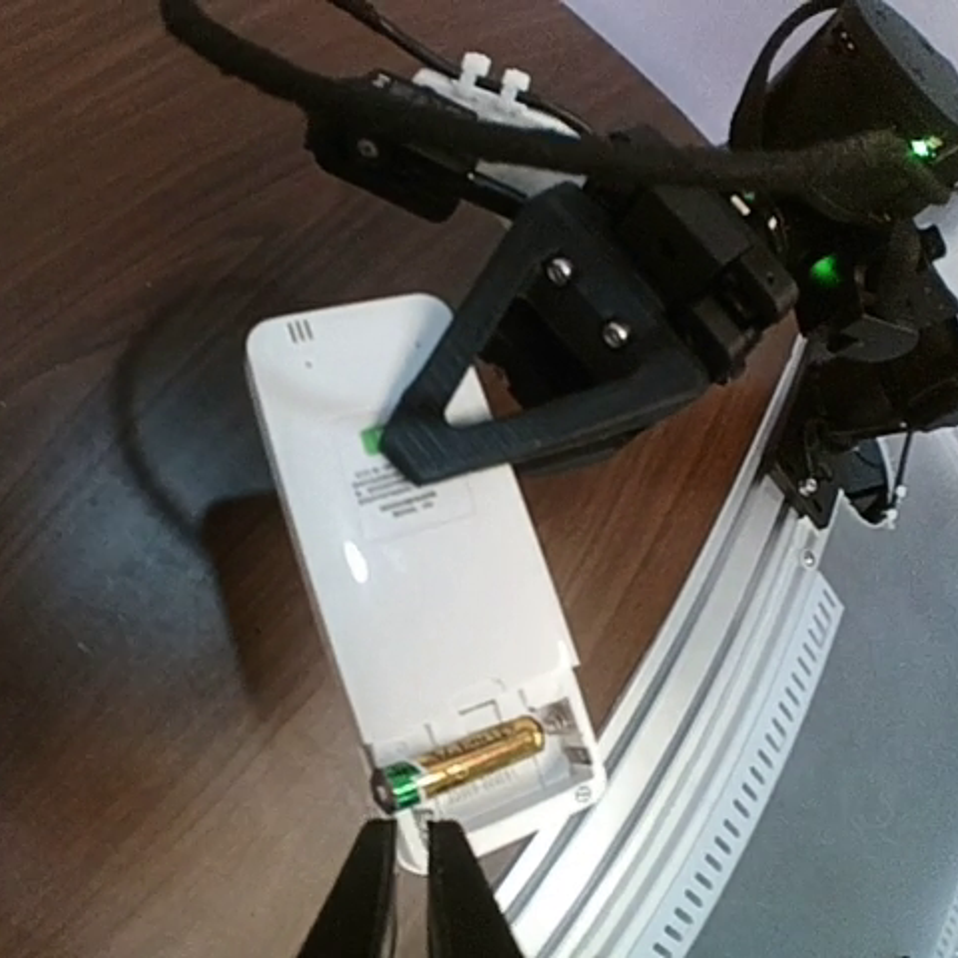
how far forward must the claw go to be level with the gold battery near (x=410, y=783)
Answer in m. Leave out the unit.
0.034

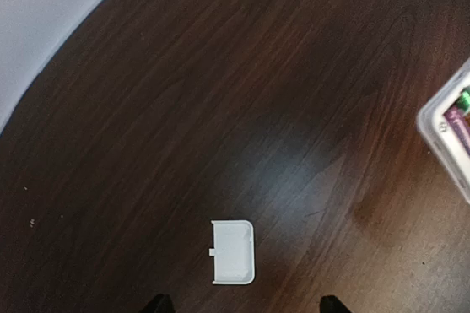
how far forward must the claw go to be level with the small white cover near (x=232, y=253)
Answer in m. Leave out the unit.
0.122

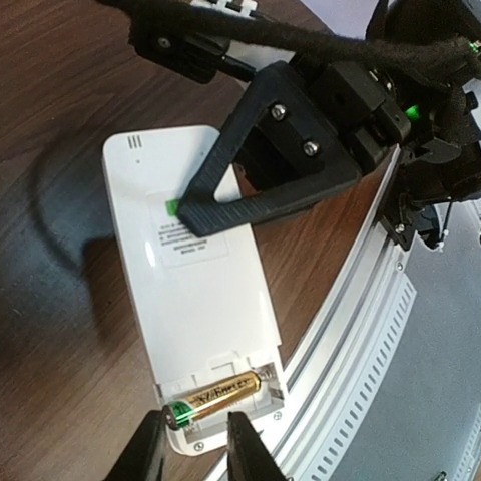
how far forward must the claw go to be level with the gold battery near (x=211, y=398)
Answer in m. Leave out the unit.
0.023

